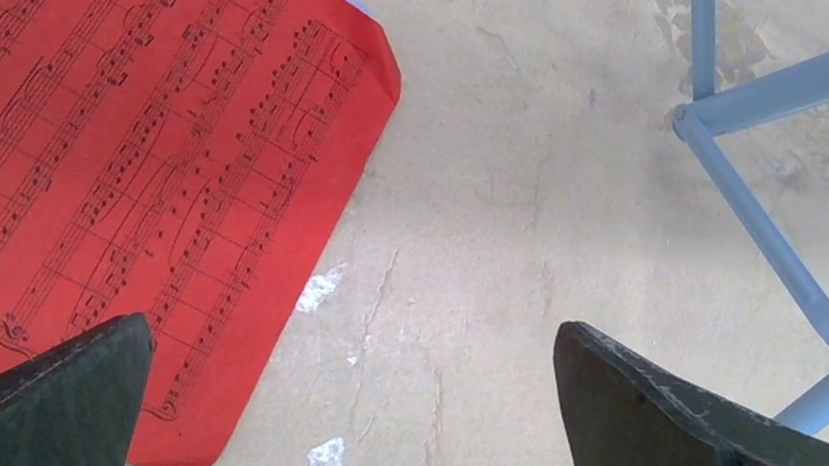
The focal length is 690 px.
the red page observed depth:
26.3cm
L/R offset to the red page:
12.3cm to the left
